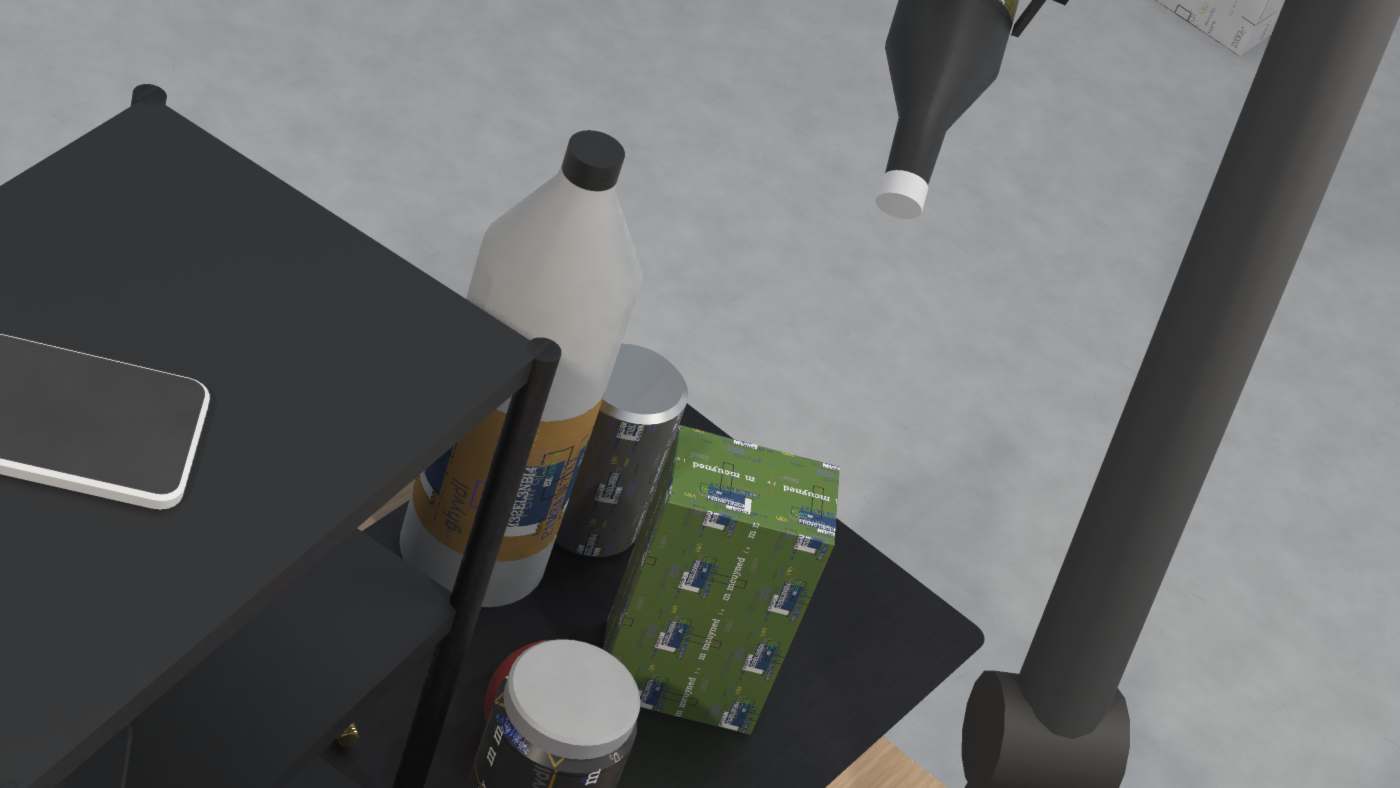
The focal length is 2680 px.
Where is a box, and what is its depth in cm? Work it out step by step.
Position in the image: (721, 576)
Edge pixels: (633, 548), (804, 610)
Apparent span = sqrt((804 - 633)^2 + (610 - 548)^2) = 182 px
Actual span: about 10.2 cm
Depth = focal length * actual span / apparent span = 2680 * 10.2 / 182 = 150.2 cm
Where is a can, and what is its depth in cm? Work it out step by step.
Position in the image: (624, 454)
Edge pixels: (592, 556), (659, 355)
Apparent span = sqrt((659 - 592)^2 + (556 - 355)^2) = 212 px
Actual span: about 13.1 cm
Depth = focal length * actual span / apparent span = 2680 * 13.1 / 212 = 165.6 cm
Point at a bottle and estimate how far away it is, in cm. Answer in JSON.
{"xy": [936, 84], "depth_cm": 170.3}
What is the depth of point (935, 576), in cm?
302.5
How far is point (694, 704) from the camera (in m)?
1.527
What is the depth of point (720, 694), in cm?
151.9
